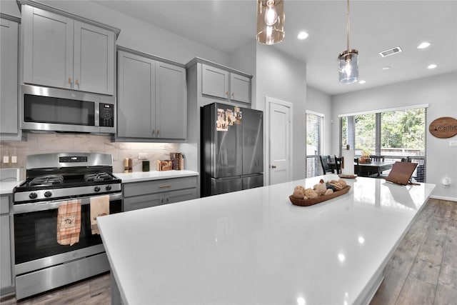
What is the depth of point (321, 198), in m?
1.218
